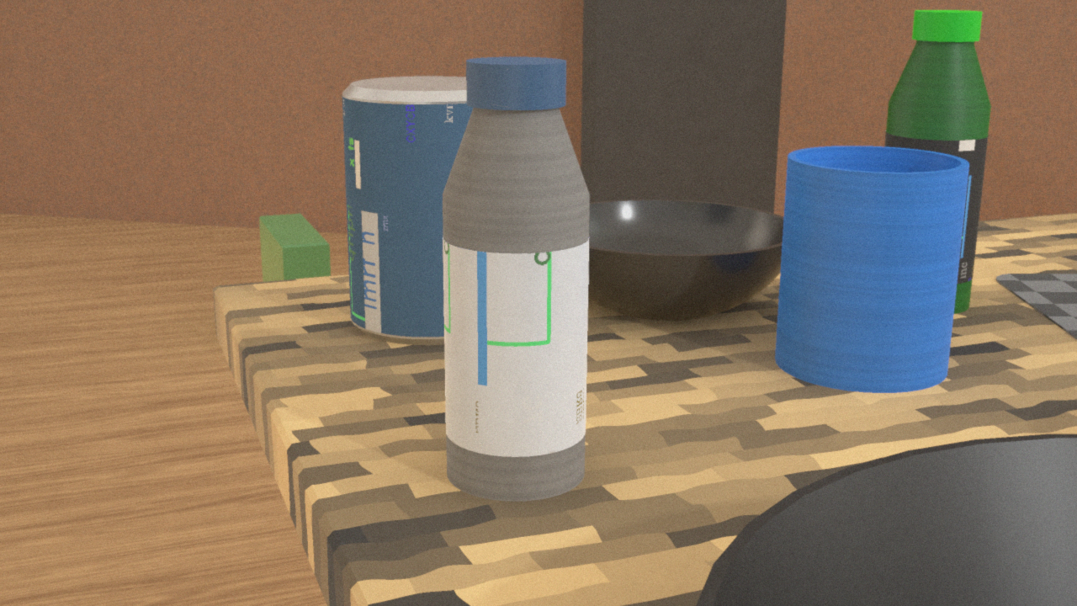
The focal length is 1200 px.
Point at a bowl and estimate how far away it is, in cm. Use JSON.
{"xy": [680, 274], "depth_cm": 52.5}
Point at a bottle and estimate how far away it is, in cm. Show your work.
Position in the image: (516, 288)
Edges: (516, 57), (516, 501)
Size in pixels = 501 - 57 = 444 px
True size ≈ 13.5 cm
Distance from the camera = focal length · true size / size in pixels = 1200 · 13.5 / 444 = 36.5 cm
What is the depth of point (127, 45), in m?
3.492
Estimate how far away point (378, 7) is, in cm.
329.6
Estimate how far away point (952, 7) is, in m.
2.972
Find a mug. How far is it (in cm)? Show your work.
Position in the image: (870, 267)
Edges: (781, 262), (956, 275)
Size in pixels = √((956 - 781)² + (275 - 262)²) = 175 px
True size ≈ 6.7 cm
Distance from the camera = focal length · true size / size in pixels = 1200 · 6.7 / 175 = 45.9 cm
